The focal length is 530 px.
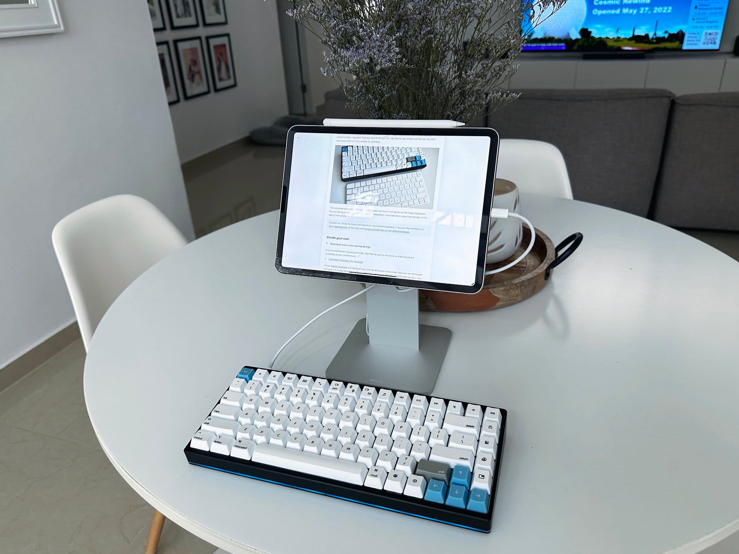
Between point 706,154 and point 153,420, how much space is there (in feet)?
9.10

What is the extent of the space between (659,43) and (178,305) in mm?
5357

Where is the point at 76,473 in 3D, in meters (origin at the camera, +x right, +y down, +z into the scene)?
(-0.88, 0.59, 1.59)

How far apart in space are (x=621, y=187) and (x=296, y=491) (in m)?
2.65

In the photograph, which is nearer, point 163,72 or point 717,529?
point 717,529

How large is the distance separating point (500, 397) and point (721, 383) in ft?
0.99

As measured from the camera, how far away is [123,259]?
1352 mm

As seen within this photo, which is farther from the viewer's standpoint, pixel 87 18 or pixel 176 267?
pixel 87 18

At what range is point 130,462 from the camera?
2.11ft

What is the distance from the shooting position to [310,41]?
5.77 m

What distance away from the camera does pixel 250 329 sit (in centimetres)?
90

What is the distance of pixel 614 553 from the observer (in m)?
0.51

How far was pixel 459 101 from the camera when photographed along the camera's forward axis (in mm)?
1025

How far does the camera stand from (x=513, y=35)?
95 cm

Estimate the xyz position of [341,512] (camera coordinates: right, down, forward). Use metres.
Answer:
(-0.03, 0.25, 0.57)

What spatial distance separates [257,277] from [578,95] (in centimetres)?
216

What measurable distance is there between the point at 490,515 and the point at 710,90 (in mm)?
5277

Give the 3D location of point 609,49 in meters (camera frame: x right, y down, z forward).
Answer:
(2.26, -2.15, 4.94)

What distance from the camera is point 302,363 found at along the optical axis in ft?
2.65

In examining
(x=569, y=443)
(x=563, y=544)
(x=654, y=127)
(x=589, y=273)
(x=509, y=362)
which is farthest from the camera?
(x=654, y=127)

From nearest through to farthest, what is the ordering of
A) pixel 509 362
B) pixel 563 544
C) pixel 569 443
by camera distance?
pixel 563 544
pixel 569 443
pixel 509 362

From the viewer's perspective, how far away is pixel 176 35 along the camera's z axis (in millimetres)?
4167

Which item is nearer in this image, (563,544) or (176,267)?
(563,544)
